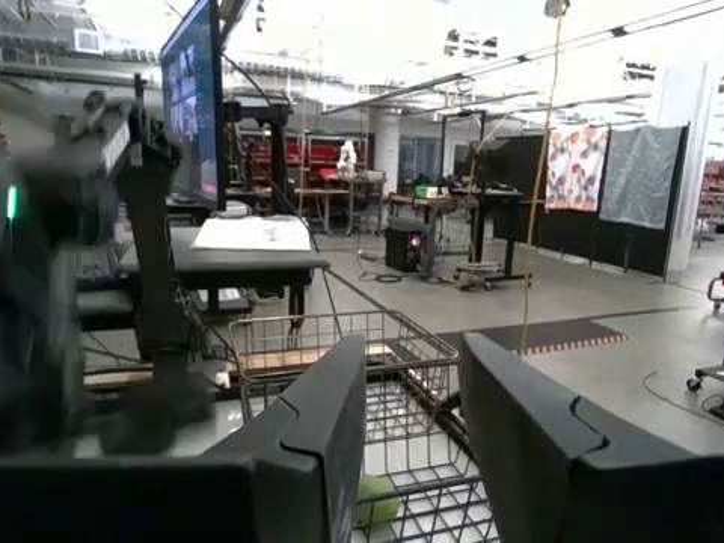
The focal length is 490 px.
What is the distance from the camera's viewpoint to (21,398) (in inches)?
10.30

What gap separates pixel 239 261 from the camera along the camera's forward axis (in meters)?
1.096

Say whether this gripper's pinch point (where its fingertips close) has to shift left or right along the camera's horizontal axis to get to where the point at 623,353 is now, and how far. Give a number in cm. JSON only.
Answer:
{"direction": "right", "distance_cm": 178.6}

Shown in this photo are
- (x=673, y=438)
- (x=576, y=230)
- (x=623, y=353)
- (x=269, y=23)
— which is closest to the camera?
(x=673, y=438)

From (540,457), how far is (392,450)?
0.613m

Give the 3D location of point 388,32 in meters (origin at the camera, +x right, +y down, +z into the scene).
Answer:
(0.297, -2.702, 5.519)

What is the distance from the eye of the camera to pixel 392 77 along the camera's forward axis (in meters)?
5.741

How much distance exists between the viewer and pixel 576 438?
2.41 inches

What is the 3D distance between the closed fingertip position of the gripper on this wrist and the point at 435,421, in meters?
0.635

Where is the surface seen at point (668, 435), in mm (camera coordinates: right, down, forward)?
(1498, 800, 2343)

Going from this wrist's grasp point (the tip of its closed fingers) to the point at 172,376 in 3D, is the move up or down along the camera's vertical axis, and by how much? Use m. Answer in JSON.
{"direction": "down", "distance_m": 0.140}

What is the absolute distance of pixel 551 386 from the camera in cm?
7.7

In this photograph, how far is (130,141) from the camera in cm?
48.7

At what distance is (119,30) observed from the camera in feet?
17.000

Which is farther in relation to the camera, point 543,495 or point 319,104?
point 319,104

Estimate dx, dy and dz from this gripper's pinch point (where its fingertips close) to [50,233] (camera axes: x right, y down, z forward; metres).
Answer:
(-0.199, -0.042, 0.185)

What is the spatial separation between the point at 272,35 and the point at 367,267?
272.8cm

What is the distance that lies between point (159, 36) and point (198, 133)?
5.086m

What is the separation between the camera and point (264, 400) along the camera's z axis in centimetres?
74.8

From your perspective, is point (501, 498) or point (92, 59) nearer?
point (501, 498)

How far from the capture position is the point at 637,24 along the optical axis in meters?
4.401

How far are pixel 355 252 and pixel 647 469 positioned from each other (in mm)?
5775

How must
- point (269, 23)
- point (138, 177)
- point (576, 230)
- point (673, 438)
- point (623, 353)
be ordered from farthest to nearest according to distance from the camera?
point (576, 230), point (269, 23), point (623, 353), point (673, 438), point (138, 177)

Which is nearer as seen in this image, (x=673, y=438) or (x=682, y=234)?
(x=673, y=438)

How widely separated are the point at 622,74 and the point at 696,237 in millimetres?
2215

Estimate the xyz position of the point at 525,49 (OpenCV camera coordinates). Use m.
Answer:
(1.775, -2.413, 5.272)

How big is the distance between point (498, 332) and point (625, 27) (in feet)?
10.343
